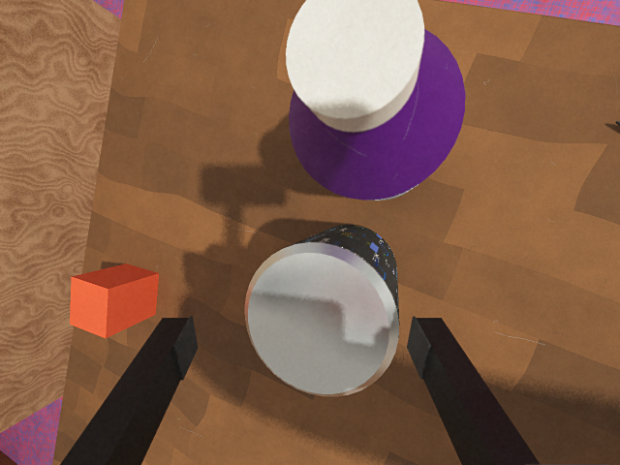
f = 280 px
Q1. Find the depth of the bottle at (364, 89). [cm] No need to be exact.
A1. 6 centimetres

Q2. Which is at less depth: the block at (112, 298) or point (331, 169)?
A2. point (331, 169)

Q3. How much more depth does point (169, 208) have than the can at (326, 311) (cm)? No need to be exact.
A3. 15 centimetres

